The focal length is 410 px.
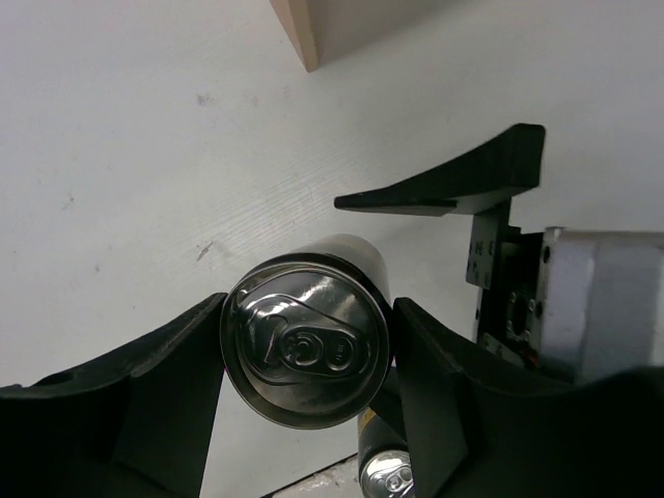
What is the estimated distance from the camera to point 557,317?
0.094m

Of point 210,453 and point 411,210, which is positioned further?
point 210,453

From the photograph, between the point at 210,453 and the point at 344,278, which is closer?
the point at 344,278

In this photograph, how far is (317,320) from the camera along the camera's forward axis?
118 millimetres

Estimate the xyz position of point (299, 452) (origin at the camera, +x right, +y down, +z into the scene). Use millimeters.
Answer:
(-33, 231, 472)

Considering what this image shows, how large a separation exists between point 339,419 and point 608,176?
1.492ft

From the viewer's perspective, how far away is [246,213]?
0.462m

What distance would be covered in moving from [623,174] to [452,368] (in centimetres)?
47.5

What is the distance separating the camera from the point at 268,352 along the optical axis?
0.121 metres

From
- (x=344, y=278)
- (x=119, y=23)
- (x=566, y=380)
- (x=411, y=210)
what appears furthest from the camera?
(x=119, y=23)

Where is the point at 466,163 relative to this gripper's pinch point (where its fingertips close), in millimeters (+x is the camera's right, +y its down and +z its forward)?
(60, -53, 10)

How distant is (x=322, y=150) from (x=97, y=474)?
417mm

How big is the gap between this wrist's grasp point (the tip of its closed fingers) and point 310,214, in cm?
31.6

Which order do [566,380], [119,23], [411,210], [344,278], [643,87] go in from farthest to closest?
[119,23] > [643,87] > [411,210] > [344,278] > [566,380]

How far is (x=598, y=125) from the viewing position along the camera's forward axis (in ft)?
1.424

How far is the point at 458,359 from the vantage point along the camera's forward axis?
0.279 feet

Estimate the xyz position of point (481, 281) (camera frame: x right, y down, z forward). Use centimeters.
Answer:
(7.3, 1.3, 19.2)

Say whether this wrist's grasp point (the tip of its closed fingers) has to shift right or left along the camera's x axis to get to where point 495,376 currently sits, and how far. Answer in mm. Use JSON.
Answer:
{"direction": "right", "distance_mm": 36}

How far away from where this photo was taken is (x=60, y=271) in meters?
0.478

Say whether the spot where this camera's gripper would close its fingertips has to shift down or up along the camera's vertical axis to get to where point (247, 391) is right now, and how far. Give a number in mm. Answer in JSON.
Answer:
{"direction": "down", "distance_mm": 25}

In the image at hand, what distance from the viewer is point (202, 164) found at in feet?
1.516

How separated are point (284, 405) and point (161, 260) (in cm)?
39.3

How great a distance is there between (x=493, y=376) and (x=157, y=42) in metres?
0.517

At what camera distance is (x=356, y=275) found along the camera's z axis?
4.64 inches

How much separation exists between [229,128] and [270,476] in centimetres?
40.9

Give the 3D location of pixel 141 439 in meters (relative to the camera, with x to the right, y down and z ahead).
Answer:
(-0.037, 0.036, 0.079)
